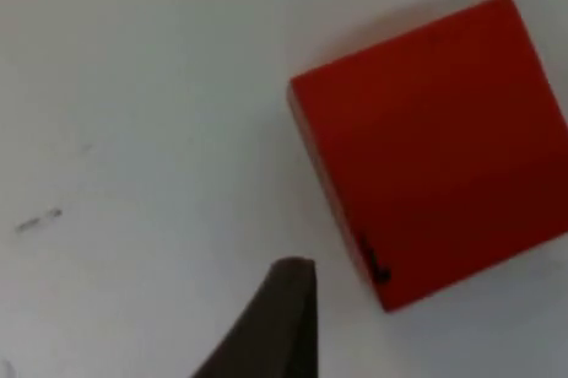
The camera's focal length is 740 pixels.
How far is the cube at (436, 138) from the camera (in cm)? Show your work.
Physical span ~ 5.0 cm
Edge pixels: (395, 37), (490, 267)
Span in pixels = sqrt((490 - 395)**2 + (267 - 37)**2) = 249 px
Distance from the camera = focal length * physical span / span in pixels = 740 * 5.0 / 249 = 14.9 cm
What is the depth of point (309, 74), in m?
0.147
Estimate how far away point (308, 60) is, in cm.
19.4
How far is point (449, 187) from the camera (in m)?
0.148
